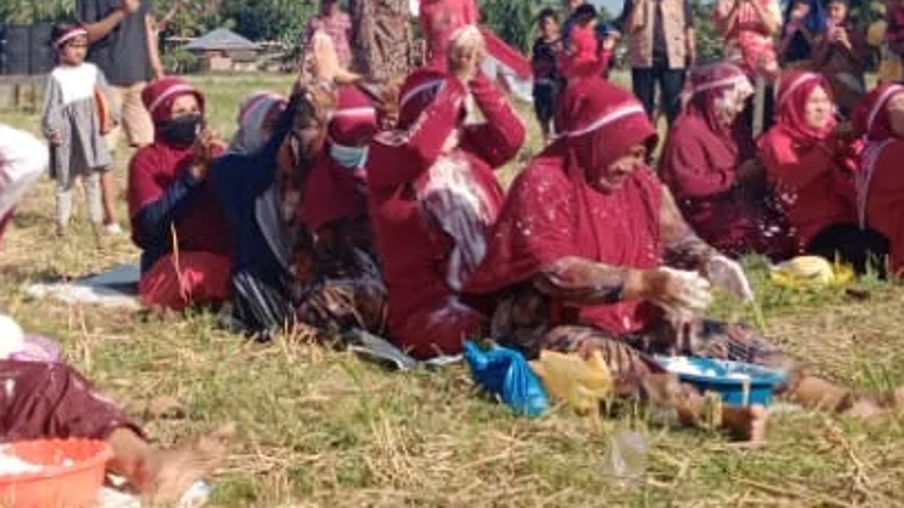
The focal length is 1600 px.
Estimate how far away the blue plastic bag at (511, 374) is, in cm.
530.1
